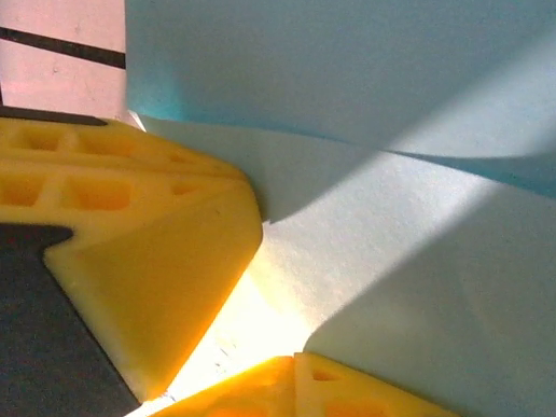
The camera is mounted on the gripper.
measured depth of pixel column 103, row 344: 6.3 centimeters
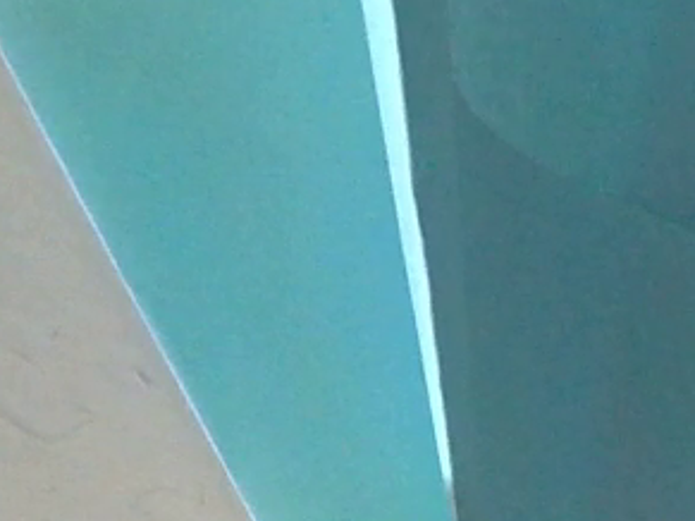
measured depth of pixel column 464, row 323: 10.4 centimeters
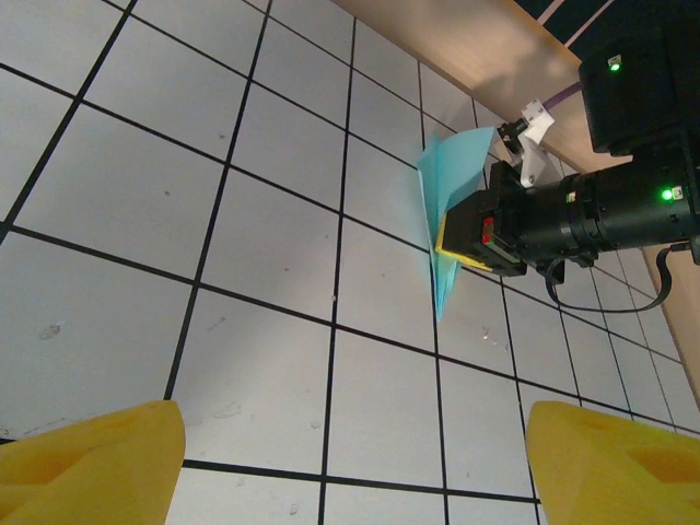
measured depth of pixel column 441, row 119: 52.8 centimeters
